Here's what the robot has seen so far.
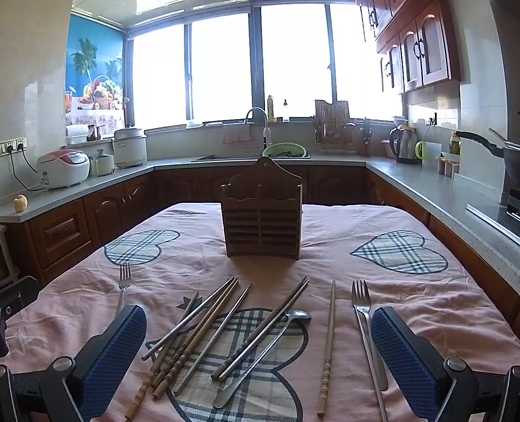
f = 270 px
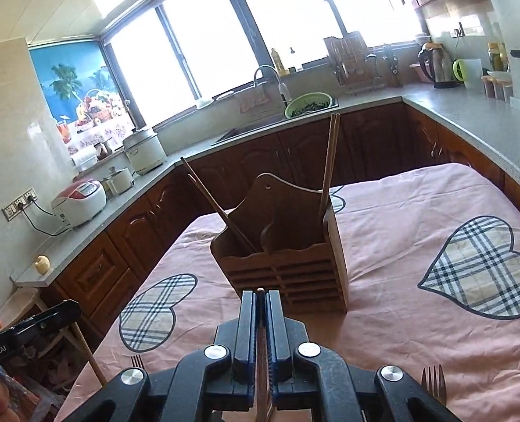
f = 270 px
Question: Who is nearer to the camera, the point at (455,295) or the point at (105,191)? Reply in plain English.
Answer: The point at (455,295) is in front.

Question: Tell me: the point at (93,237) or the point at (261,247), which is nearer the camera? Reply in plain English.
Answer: The point at (261,247).

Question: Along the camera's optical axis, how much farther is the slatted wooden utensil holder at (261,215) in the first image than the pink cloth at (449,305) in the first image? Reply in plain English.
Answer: Something like 191 millimeters.

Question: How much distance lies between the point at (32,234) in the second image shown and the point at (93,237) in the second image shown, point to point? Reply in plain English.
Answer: I'd say 595 millimeters.

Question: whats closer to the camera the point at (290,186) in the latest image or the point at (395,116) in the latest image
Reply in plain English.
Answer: Pretty sure it's the point at (290,186) in the latest image.

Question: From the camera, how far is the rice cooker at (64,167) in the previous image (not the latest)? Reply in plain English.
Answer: It's 1188 millimeters away.

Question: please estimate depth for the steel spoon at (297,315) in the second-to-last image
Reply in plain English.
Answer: It's roughly 328 millimeters from the lens.

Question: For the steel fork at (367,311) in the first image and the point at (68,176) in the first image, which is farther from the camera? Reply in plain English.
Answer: The point at (68,176) in the first image, by depth.

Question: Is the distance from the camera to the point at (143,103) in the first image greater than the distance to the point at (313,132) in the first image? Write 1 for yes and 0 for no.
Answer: 1

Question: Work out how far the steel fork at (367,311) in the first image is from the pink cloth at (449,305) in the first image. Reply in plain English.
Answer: Roughly 133 millimeters in a straight line.

